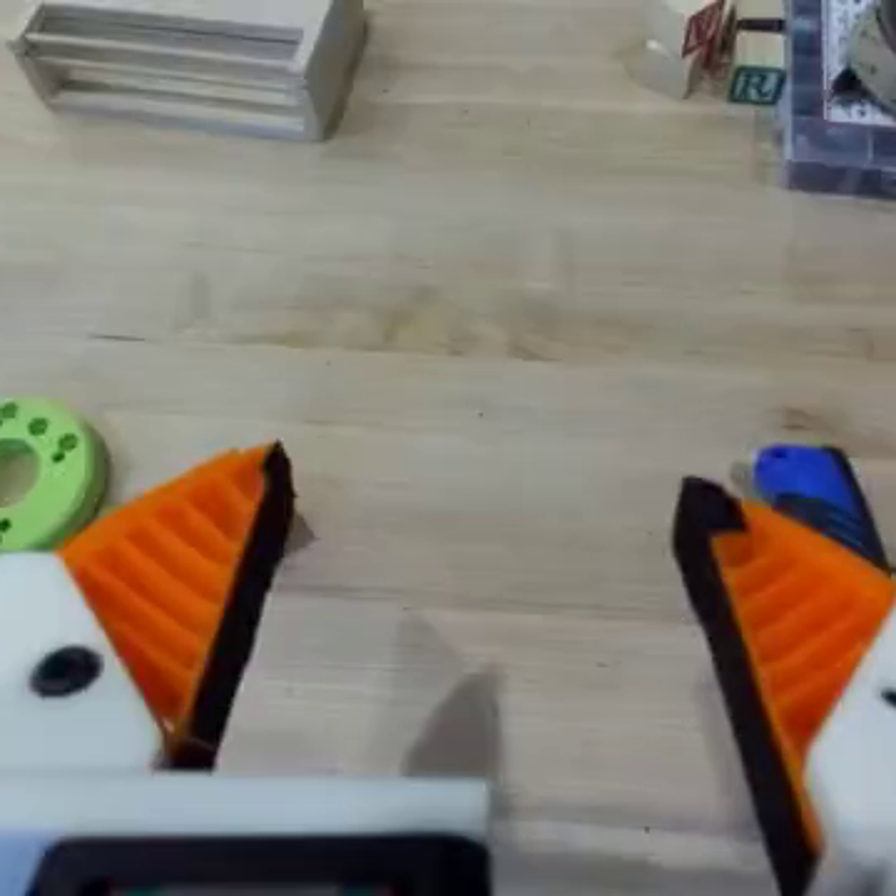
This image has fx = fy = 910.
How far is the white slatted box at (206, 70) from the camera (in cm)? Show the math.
Actual size ≈ 19.7 cm
Edges: (23, 70), (352, 70)
Apparent size = 352 − 23 = 329 px
Depth = focal length × actual size ÷ apparent size = 910 × 19.7 ÷ 329 = 54.5 cm
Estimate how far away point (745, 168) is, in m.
0.54
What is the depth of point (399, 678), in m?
0.41
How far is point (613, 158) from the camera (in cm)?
54.3
